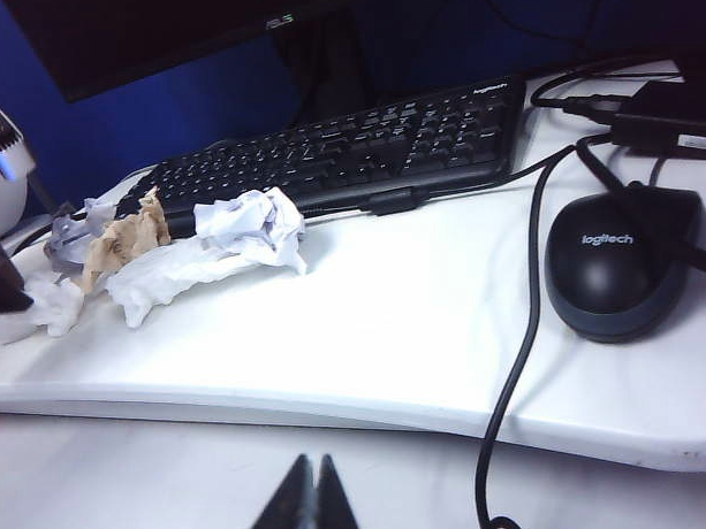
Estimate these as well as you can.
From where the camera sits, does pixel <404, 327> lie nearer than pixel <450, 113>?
yes
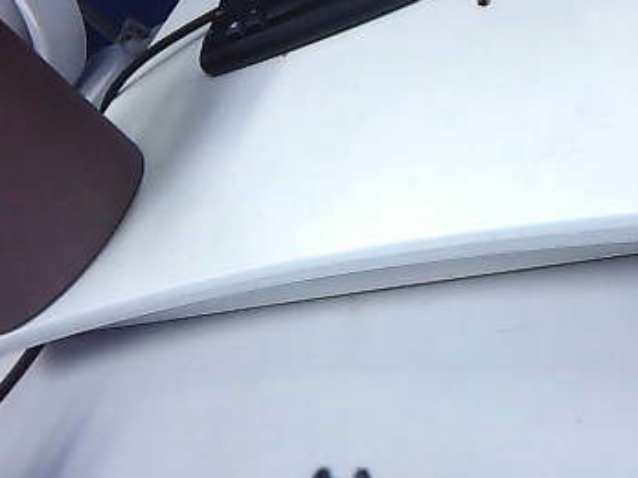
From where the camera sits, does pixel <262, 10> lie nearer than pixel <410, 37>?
no
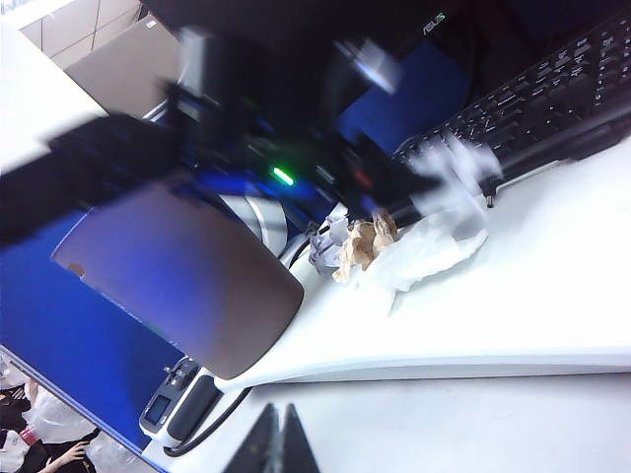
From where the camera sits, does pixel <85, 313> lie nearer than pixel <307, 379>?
no
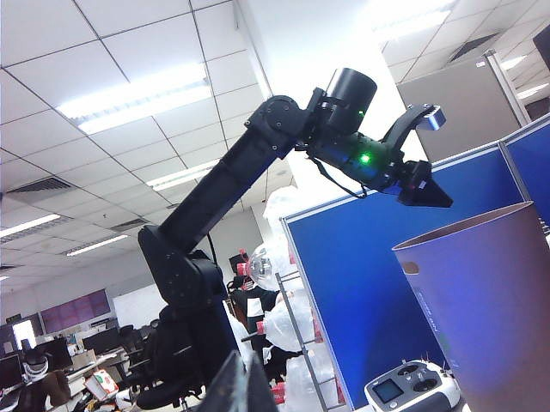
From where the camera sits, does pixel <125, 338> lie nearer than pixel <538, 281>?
no
